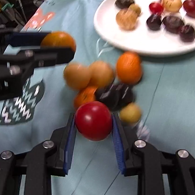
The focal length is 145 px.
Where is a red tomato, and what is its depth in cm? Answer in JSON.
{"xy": [93, 120], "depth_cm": 10.2}
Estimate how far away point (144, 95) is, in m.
0.195
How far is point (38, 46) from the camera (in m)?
0.156
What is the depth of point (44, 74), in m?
0.295
